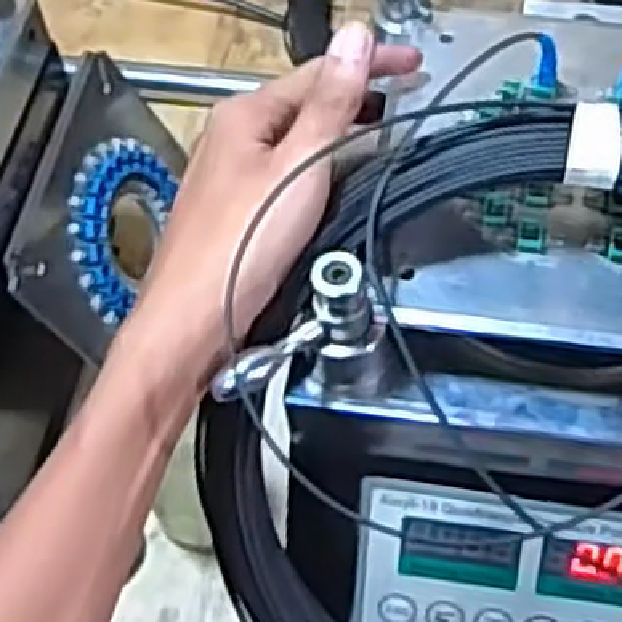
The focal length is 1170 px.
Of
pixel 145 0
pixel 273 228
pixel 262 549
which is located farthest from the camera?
pixel 145 0

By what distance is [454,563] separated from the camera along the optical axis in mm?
526

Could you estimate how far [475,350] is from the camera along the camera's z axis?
47.1cm

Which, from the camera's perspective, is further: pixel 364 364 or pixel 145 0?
pixel 145 0

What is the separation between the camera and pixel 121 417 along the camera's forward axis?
421 mm

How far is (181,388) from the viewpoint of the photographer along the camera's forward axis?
17.15 inches

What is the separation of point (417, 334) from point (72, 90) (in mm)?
316

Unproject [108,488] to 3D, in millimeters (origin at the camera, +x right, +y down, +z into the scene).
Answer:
(-71, 62, 421)

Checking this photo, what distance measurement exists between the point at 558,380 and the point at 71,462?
194 millimetres

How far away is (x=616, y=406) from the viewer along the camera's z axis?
1.530 ft

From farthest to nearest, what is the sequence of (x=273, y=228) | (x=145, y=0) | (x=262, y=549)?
(x=145, y=0) > (x=262, y=549) > (x=273, y=228)

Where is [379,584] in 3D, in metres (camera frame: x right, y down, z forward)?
(0.031, 0.124, 0.539)

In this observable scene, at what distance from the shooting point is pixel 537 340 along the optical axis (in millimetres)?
459

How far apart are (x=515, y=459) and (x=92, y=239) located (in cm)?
27.8

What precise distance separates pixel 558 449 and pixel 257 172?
203 millimetres

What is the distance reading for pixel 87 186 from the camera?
678 mm

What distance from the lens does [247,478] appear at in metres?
0.492

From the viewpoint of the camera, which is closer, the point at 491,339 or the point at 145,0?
the point at 491,339

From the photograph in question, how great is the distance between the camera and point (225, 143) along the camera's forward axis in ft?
1.493

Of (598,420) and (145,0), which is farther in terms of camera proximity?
(145,0)

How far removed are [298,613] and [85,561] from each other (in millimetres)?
120

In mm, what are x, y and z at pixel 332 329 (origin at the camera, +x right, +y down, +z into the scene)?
(9, 7, 451)

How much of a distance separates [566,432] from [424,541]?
0.309 feet
